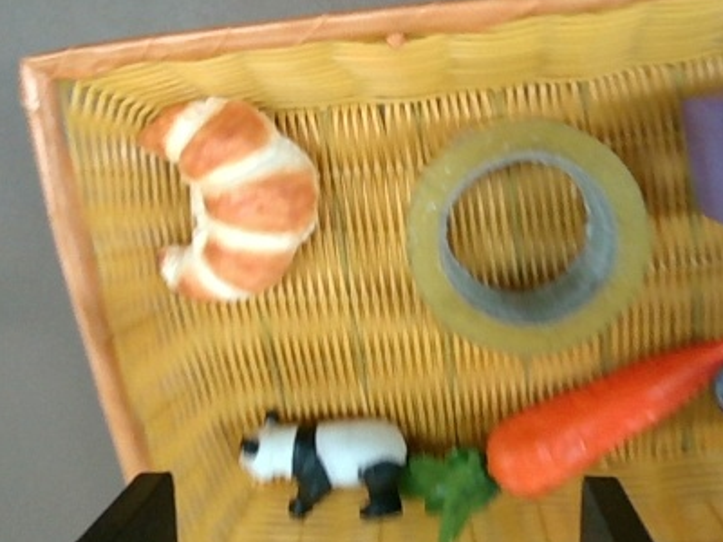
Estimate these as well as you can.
The spot at x=319, y=309 sits deeper in the scene than the spot at x=720, y=20, by 9 centimeters.
The spot at x=118, y=485 sits deeper in the scene than the spot at x=568, y=15, by 14 centimeters.
The Euclidean distance from the spot at x=720, y=20 to the spot at x=282, y=289 measures 25 centimeters.
In this image, the depth of the spot at x=282, y=289 is roughly 38 centimeters.
Seen from the camera, the spot at x=28, y=349 lies at a depth of 41 centimeters.
The spot at x=358, y=317 appears at a camera distance of 38 centimeters.
Between the spot at x=118, y=485 and the spot at x=319, y=309, the distance is 17 centimeters.
